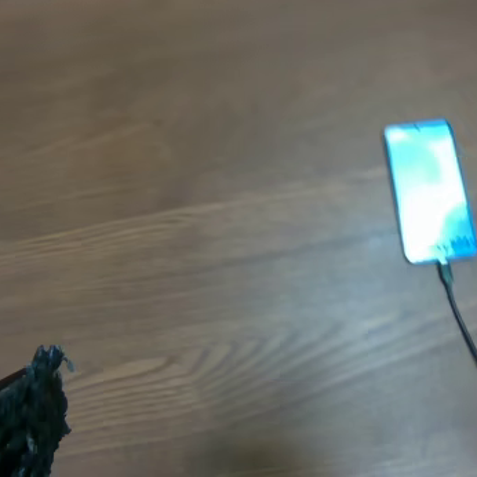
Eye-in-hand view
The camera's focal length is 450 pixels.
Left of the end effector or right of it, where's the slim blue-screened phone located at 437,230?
right

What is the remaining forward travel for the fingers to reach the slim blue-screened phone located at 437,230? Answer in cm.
roughly 36.3 cm

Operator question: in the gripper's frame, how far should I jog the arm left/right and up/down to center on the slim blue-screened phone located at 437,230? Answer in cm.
right by 16.8 cm, down by 14.2 cm

